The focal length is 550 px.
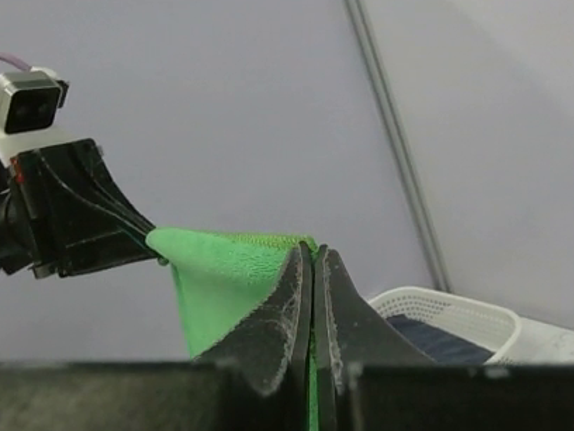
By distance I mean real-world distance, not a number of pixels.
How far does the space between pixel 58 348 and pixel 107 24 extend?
1.705ft

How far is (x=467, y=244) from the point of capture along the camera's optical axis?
1131 mm

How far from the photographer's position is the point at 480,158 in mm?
993

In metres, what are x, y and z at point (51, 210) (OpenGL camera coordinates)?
(-0.177, 0.004, -0.425)

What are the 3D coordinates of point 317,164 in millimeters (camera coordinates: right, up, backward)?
(61, 102, -1082)

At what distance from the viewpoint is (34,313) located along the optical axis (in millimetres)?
874

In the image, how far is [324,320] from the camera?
97mm

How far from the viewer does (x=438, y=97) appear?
1.011 meters

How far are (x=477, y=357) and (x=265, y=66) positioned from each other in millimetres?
651

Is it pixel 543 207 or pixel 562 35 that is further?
pixel 543 207

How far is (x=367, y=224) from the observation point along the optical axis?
1154 mm

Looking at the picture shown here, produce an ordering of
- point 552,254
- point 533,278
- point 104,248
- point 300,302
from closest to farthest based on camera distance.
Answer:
point 300,302
point 104,248
point 552,254
point 533,278

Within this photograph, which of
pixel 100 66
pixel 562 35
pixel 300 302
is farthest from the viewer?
pixel 100 66

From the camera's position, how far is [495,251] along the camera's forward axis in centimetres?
106.8

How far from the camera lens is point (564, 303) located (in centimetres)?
97.9

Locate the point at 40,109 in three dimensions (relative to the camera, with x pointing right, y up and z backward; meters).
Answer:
(-0.191, 0.083, -0.433)

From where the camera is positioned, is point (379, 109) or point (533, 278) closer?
point (533, 278)

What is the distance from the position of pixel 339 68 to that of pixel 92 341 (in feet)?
2.196

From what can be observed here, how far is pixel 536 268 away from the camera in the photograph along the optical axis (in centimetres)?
100.0

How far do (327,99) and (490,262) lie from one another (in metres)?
0.466

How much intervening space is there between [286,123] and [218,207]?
206 millimetres

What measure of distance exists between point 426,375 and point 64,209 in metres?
0.426

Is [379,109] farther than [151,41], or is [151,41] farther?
[379,109]
